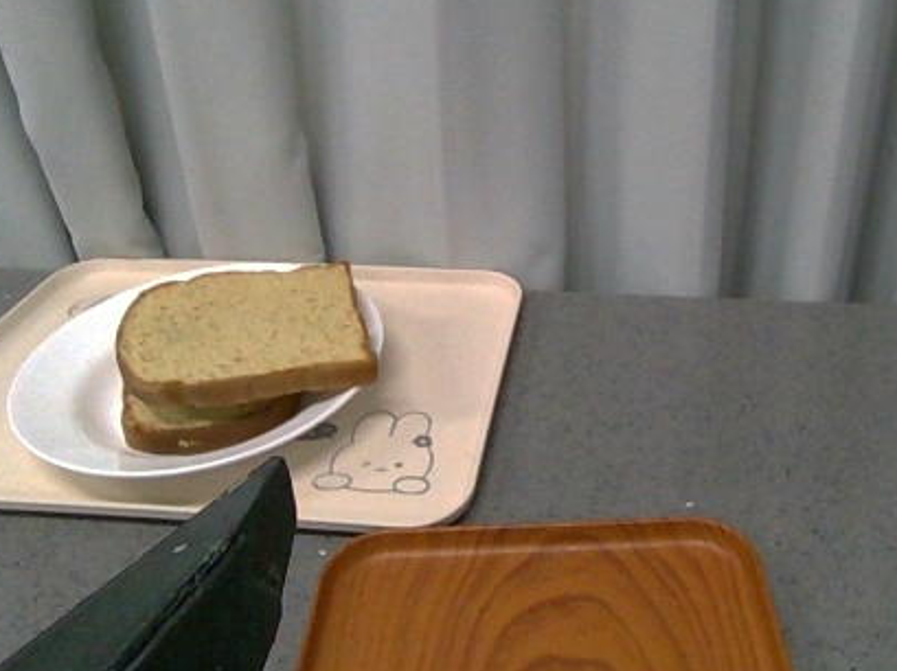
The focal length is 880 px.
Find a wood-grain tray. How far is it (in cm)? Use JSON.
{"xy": [536, 656], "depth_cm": 40.1}
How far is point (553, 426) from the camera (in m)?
0.550
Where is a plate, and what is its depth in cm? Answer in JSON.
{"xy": [64, 397], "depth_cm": 56.3}
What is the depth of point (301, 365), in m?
0.482
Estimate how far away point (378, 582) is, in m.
0.439
